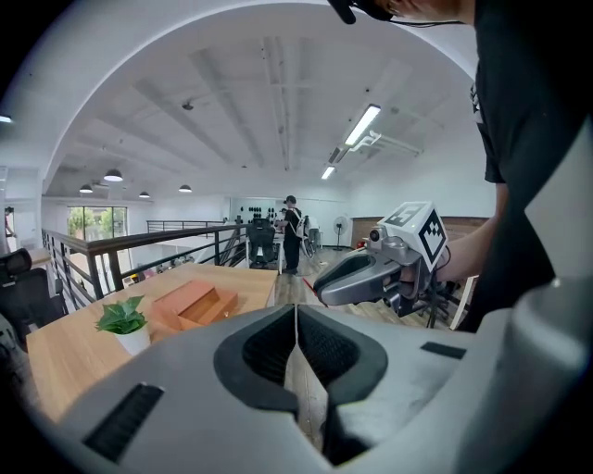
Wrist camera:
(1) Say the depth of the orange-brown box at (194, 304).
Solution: I'd say 17.6 inches.
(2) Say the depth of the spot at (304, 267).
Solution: I'd say 137.8 inches.
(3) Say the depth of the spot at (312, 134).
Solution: I'd say 126.2 inches.
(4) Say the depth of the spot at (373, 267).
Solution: I'd say 6.5 inches.
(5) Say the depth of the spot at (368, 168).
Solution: I'd say 167.4 inches.
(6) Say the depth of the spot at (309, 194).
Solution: I'd say 225.2 inches.
